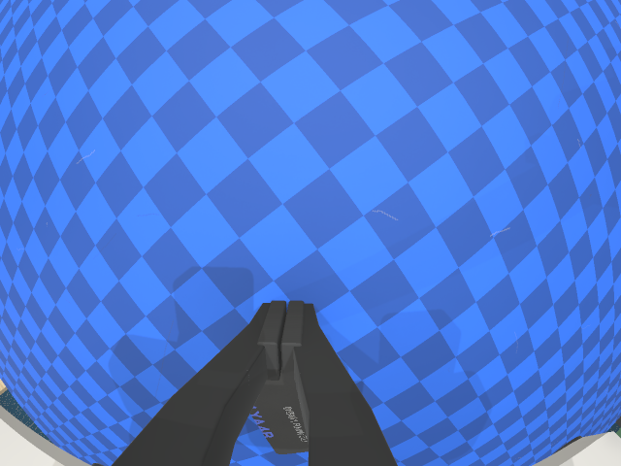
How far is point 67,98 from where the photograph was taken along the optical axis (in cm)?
9.7

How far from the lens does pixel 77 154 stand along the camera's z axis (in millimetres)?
103

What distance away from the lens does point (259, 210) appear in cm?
10.7

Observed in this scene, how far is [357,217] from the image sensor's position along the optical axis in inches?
4.23

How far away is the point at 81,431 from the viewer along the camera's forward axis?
148mm

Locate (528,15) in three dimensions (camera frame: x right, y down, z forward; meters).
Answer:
(0.121, -0.121, 0.084)

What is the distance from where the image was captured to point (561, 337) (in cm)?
11.9

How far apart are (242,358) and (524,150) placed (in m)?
0.145

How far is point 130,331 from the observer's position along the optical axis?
0.120m

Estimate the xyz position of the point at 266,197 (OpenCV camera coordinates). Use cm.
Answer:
(-1.7, -1.4, 10.6)

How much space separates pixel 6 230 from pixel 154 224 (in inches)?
5.96

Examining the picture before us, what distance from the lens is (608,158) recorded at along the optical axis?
0.097 meters

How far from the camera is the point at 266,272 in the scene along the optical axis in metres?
0.112

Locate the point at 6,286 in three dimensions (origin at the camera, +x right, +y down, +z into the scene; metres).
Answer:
(-0.245, 0.043, 0.121)
